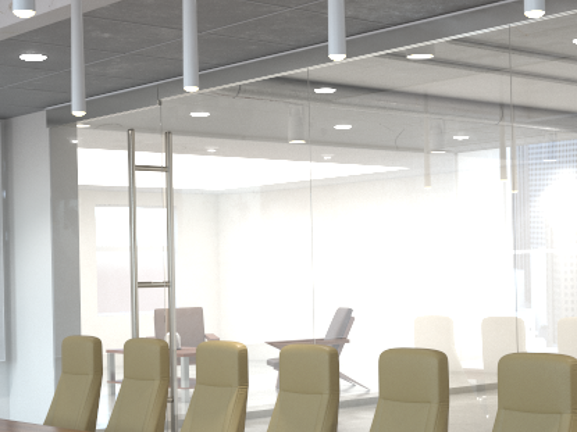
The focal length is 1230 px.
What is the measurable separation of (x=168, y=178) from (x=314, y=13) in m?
3.11

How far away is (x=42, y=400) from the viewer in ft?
41.3

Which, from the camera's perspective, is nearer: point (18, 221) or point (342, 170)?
point (342, 170)

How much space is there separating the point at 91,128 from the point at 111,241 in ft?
3.69

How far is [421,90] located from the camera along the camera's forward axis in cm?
845

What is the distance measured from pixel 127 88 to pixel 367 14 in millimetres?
3625

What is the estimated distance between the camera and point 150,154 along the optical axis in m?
11.1

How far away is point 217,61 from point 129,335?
2808mm

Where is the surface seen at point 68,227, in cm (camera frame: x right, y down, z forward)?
(-212, 11, 1216)

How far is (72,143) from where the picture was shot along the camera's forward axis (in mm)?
12111

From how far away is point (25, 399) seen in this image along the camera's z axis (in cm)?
1288

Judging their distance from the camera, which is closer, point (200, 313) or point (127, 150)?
point (200, 313)

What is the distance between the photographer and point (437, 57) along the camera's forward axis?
833 cm

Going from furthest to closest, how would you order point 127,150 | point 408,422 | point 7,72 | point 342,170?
point 127,150, point 7,72, point 342,170, point 408,422

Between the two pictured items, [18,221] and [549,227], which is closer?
[549,227]

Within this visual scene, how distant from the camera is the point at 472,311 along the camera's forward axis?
8049mm

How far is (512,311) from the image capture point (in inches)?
306

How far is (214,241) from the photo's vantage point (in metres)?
10.3

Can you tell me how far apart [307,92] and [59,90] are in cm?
299

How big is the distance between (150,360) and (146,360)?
0.04m

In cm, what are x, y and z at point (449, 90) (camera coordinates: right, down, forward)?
(108, -84, 824)

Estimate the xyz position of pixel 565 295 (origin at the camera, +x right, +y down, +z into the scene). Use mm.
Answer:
(1696, 485, 7450)

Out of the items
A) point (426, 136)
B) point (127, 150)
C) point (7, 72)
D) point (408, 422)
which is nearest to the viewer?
point (408, 422)
